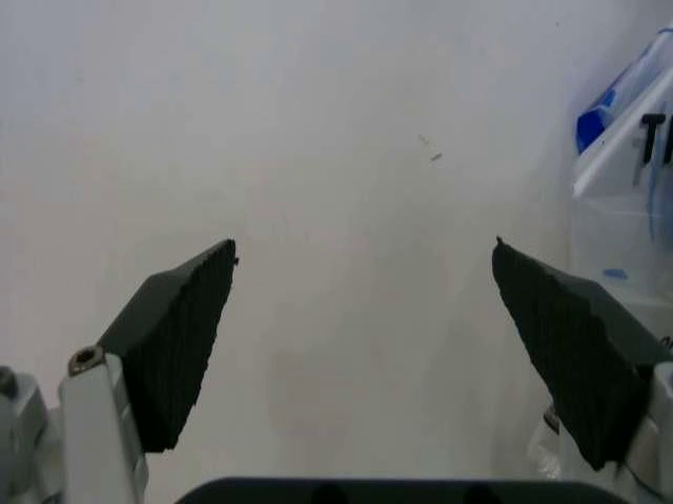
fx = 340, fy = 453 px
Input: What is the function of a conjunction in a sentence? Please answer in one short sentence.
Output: A conjunction joins words, phrases or clauses together.
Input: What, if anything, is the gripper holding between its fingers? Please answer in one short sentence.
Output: The gripper is not holding anything.
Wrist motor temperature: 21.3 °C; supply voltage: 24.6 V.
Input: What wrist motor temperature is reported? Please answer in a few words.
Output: 21.3 °C
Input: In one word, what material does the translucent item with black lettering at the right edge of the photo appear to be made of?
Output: Plastic
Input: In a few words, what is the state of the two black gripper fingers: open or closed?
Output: Open and spread apart
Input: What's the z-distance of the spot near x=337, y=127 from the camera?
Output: Roughly 0.345 m from the viewpoint.
